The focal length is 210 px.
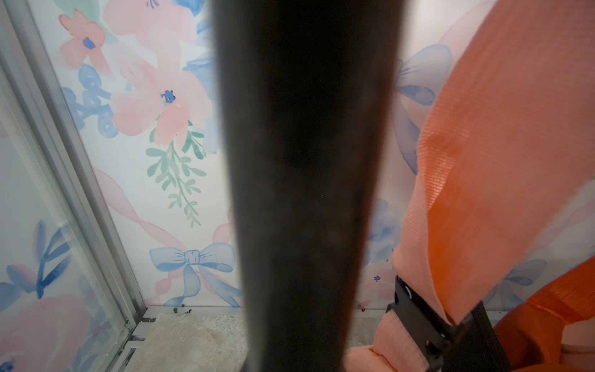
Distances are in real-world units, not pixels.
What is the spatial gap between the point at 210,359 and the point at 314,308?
34.6cm

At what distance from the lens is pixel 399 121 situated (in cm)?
26.6

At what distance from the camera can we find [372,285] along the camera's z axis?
0.392 metres

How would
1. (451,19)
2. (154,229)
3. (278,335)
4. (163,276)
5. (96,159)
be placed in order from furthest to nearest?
(163,276) > (154,229) > (96,159) > (451,19) > (278,335)

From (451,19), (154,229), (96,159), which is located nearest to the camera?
(451,19)

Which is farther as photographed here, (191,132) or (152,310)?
(152,310)

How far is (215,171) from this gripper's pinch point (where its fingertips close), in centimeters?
22.9

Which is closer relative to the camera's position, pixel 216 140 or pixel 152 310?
pixel 216 140

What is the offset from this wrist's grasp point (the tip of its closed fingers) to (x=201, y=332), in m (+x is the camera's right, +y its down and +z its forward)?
(-0.150, 0.169, 0.245)

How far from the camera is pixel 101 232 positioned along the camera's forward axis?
0.308 meters

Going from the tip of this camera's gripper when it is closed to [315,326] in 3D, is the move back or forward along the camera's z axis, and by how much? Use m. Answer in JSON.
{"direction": "back", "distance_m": 0.032}

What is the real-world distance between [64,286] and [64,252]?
4.3 centimetres

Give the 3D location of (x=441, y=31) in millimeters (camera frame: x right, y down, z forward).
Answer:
(161, -161, 226)

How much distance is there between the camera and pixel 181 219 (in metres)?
0.317

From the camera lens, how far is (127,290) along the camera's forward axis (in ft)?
1.169

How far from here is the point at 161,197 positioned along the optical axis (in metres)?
0.300

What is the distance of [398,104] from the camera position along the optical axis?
256mm

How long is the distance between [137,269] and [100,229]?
0.302 feet

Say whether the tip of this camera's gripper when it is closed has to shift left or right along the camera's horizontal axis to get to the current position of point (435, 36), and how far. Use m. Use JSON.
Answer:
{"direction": "right", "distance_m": 0.156}

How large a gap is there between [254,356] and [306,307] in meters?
0.047

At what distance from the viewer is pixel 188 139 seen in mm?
264

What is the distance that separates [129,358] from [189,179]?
0.897 feet

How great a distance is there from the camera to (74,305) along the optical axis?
0.294 m

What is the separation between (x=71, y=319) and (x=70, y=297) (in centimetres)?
3.0

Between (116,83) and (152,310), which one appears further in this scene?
(152,310)

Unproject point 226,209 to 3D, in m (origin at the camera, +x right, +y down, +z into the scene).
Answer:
(-0.100, 0.028, 0.311)

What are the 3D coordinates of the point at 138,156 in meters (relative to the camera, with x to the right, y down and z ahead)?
(-0.204, -0.041, 0.274)
